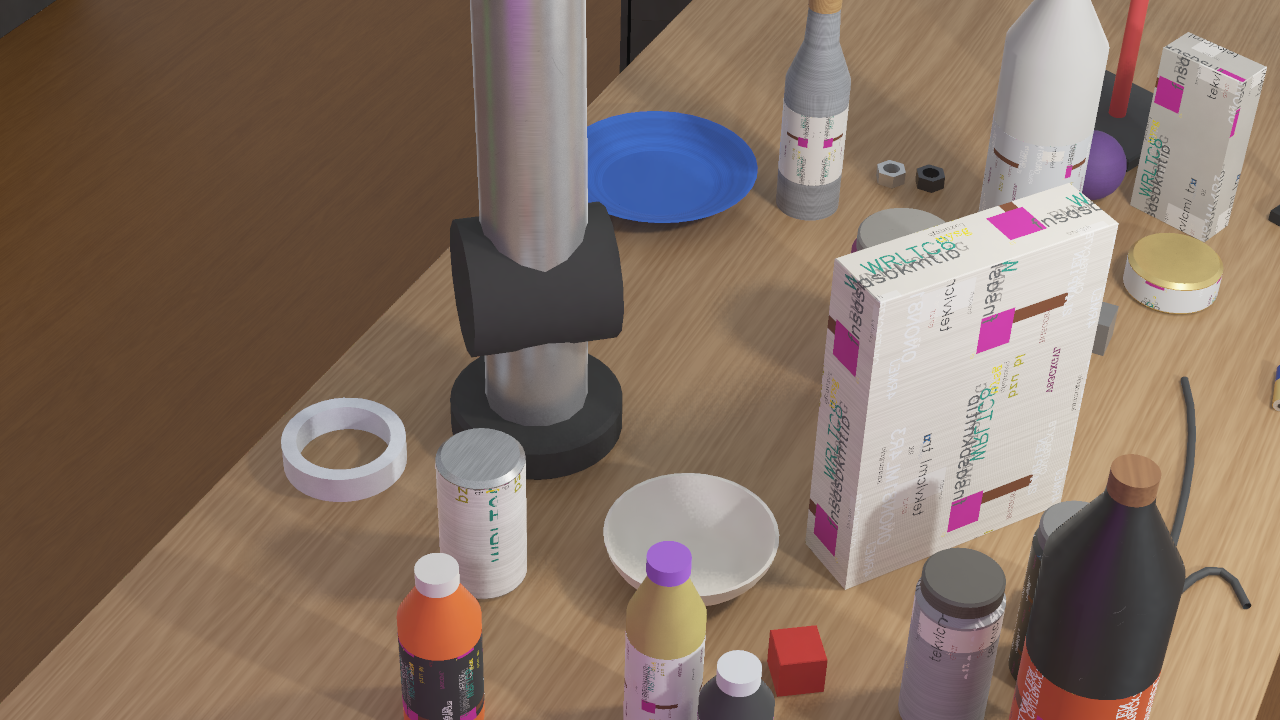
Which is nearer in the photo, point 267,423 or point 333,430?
point 333,430

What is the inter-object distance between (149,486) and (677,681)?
4.610 feet

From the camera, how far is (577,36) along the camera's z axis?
1.51 metres

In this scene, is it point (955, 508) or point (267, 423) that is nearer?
point (955, 508)

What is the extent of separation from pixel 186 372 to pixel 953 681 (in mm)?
1639

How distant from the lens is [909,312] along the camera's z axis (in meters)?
1.45

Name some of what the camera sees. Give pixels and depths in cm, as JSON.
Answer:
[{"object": "bowl", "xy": [700, 522], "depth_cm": 165.1}, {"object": "cube", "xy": [797, 660], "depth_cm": 150.6}]

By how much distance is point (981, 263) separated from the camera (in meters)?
1.47

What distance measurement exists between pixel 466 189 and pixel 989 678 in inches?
73.37

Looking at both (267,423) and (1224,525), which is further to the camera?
(267,423)

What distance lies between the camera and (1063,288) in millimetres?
1524

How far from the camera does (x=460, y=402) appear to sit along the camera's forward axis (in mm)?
1715

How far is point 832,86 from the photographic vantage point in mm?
1895

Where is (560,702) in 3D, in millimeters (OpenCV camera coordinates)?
(-57, 247, 1516)

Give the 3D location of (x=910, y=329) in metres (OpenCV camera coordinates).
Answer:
(0.189, -0.021, 1.464)

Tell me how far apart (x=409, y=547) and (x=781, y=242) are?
0.52 m

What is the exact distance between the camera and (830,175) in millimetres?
1957

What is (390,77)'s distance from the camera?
3434mm
